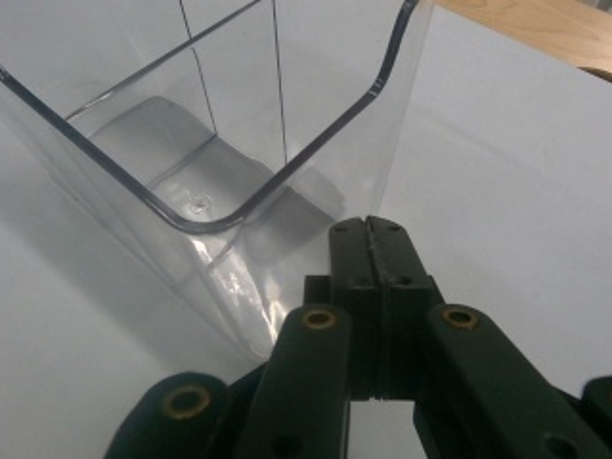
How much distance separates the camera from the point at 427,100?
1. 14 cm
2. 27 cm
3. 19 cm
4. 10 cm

3.

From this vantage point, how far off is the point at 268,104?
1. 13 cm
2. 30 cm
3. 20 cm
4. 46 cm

3.

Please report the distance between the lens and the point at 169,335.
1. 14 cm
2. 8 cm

1.

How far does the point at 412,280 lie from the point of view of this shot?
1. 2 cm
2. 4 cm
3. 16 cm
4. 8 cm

4.

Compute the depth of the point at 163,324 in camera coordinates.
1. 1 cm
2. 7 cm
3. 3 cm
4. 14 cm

4.

